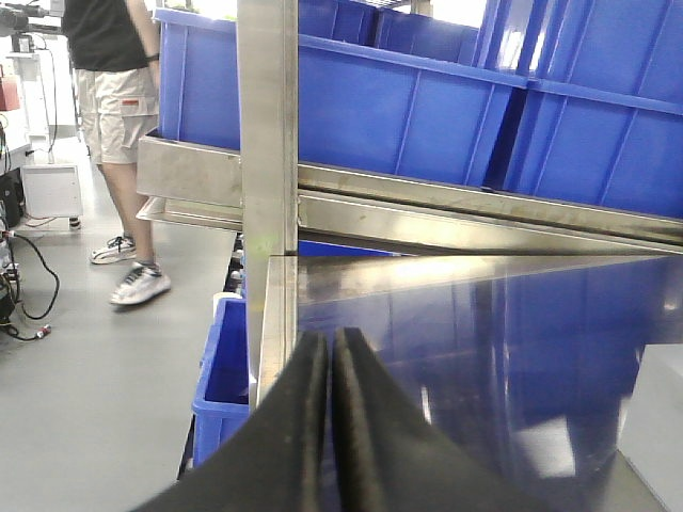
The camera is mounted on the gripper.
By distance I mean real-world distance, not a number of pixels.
Between the spot at x=394, y=160 and the spot at x=121, y=408, the distance is 128cm.
Between the spot at x=508, y=395 and the spot at x=159, y=330, the distance is 178cm.
A string stretched from the spot at x=61, y=217 to the spot at x=252, y=280 would measure 241cm.
Looking through the camera, the spot at x=159, y=330 is about 198cm away.
